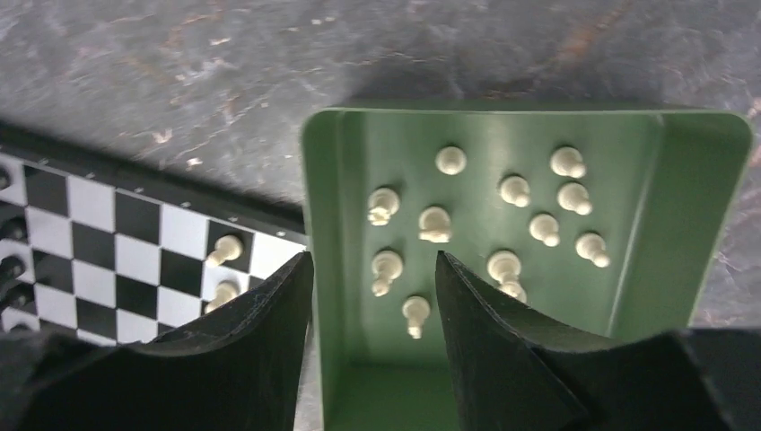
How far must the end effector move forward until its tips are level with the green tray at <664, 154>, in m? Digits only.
0.069
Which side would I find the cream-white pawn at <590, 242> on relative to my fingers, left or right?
right
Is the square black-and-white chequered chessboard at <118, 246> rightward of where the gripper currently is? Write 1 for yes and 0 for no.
0
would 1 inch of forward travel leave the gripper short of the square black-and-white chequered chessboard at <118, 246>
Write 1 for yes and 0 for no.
1
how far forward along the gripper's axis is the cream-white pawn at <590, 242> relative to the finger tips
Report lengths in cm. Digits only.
4.7
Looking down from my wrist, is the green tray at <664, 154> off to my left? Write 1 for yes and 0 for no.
0
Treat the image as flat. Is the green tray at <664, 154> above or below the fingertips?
above
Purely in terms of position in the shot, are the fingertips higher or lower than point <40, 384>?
higher
